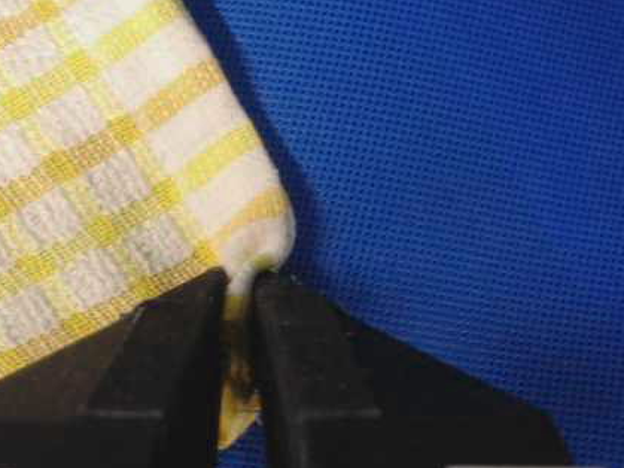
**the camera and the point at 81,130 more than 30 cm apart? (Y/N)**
N.

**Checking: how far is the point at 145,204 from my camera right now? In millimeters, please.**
172

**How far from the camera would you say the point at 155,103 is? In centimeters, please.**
17.4

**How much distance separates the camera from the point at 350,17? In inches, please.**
7.1

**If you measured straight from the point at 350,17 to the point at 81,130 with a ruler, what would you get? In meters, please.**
0.054

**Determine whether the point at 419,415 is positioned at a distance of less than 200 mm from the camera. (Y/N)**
Y.

